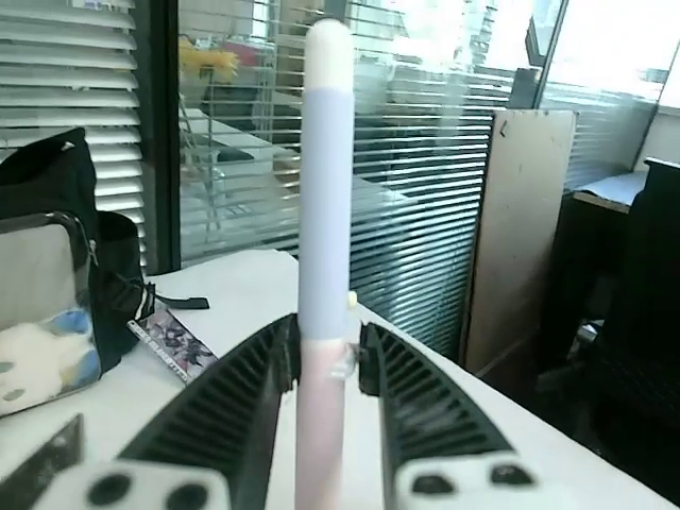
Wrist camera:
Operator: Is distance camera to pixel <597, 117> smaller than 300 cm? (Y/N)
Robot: Y
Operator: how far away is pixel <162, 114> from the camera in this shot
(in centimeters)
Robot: Pixel <162, 114> sits about 57.8 cm away.
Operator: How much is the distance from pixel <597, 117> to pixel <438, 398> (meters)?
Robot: Straight line: 1.460 m.
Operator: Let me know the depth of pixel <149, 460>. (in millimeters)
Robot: Depth: 78 mm.
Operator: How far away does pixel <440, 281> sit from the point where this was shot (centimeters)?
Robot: About 114.3 cm.
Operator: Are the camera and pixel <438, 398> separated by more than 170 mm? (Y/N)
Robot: N
